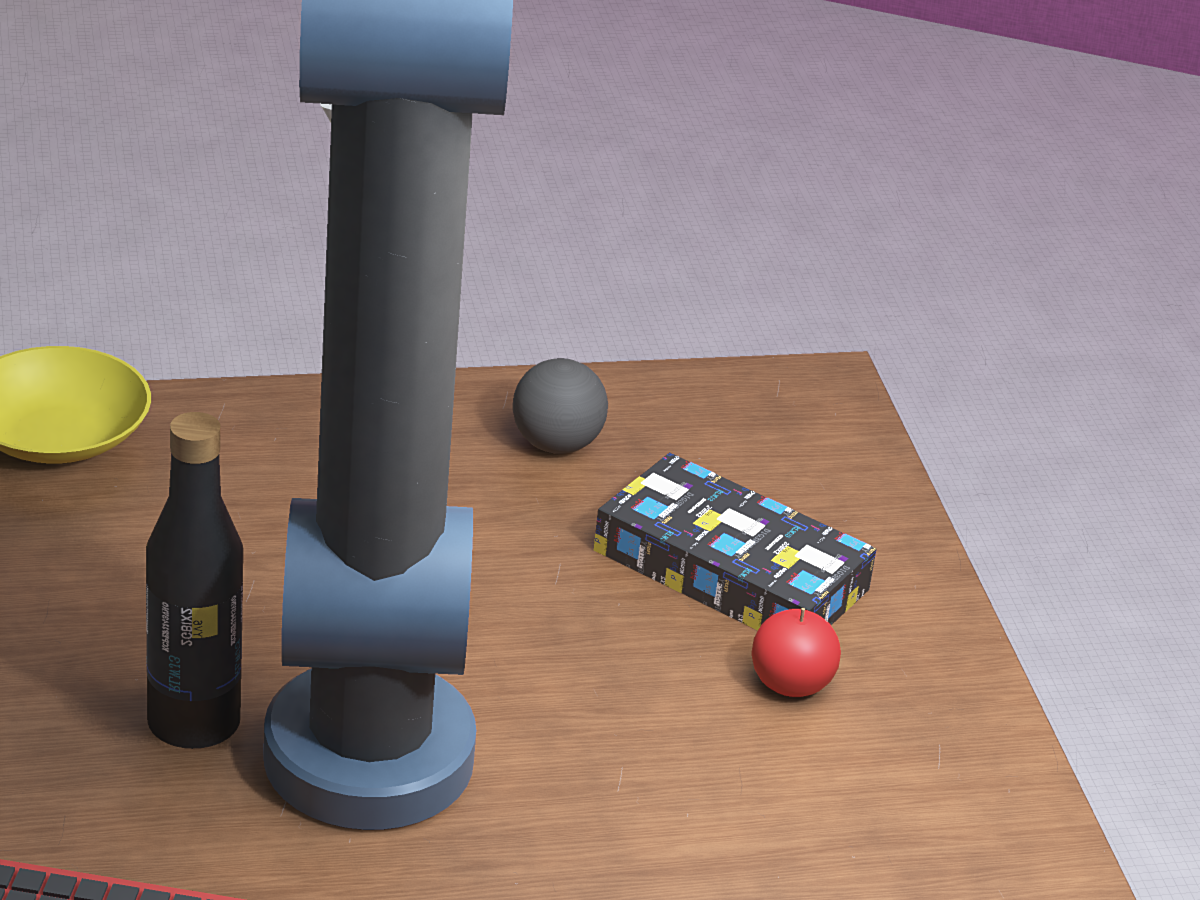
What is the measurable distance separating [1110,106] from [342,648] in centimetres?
271.1

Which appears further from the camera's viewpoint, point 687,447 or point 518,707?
point 687,447

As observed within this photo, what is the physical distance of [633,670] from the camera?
6.368 feet

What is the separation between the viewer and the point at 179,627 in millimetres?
1782

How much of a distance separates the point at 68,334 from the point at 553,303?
606 mm

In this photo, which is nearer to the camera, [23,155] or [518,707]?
[518,707]

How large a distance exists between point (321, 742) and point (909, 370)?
1.889m

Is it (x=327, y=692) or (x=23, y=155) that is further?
(x=23, y=155)

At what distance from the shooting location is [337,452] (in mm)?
1677

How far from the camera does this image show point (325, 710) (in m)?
1.782

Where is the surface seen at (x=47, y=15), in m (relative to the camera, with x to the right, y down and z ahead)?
(-0.798, -0.628, 4.155)

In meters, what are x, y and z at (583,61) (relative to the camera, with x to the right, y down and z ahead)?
(-0.024, -0.565, 4.180)

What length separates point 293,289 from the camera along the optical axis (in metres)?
3.612

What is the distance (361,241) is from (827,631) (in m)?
0.486

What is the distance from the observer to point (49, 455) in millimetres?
2035

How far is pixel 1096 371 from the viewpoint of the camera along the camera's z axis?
3.616 metres

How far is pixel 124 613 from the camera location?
1.944 metres

